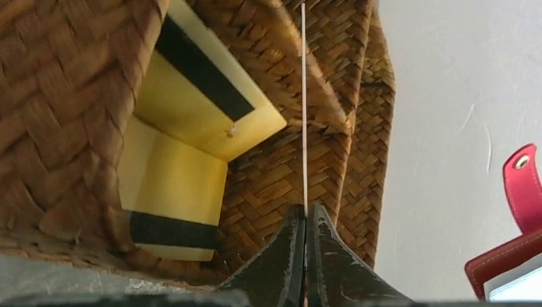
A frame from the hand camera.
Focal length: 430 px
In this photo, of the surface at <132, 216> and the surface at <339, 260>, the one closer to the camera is the surface at <339, 260>.
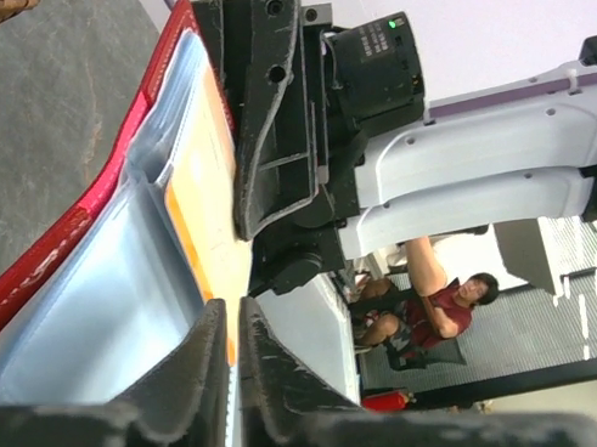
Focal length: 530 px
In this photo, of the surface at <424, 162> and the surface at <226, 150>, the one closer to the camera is the surface at <226, 150>.
